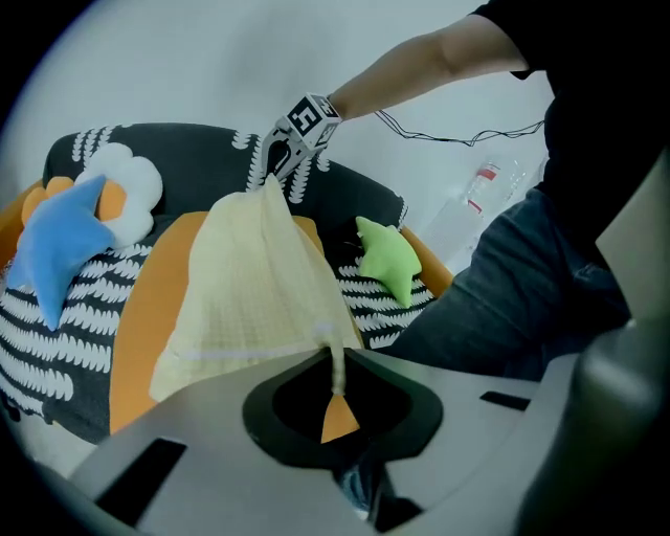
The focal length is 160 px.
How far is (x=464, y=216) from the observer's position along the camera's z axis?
2.547 feet

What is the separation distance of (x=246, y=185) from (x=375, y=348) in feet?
1.878

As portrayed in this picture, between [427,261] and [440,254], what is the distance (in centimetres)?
37.9

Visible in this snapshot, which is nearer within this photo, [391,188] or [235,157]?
[235,157]

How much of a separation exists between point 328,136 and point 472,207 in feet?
3.303

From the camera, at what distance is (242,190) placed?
0.399 metres

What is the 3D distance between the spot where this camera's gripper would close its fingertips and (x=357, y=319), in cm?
30.3

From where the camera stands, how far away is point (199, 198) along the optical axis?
0.351 m

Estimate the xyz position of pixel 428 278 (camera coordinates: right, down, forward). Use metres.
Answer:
(0.405, 0.039, 0.632)

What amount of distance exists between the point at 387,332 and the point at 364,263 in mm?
220

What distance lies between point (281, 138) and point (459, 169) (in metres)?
0.990

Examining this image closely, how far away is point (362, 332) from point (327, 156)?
23.26 inches

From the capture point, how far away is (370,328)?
1.301ft

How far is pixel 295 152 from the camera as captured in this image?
27.3 centimetres

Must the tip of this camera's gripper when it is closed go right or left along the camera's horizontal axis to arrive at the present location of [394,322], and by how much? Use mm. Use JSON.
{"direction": "right", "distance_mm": 162}

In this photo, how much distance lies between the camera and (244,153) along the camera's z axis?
350mm

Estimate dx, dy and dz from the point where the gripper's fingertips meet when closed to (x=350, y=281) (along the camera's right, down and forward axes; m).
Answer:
(0.038, -0.018, 0.394)

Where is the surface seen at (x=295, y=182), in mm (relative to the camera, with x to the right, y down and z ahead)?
(-127, -276, 453)

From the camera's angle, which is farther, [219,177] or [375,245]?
[375,245]

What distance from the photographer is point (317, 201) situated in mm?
520

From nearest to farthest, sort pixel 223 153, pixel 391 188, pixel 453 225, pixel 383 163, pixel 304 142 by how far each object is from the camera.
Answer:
1. pixel 304 142
2. pixel 223 153
3. pixel 383 163
4. pixel 391 188
5. pixel 453 225

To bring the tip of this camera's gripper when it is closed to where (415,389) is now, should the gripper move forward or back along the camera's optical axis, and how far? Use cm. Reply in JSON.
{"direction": "back", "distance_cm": 5.7}

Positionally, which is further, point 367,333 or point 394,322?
point 394,322

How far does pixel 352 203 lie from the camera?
22.88 inches

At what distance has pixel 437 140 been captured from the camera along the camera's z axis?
54.3 cm

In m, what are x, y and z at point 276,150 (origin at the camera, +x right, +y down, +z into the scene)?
(-0.128, -0.260, 0.282)

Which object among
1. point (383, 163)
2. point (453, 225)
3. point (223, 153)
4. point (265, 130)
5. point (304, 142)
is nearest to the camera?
point (304, 142)
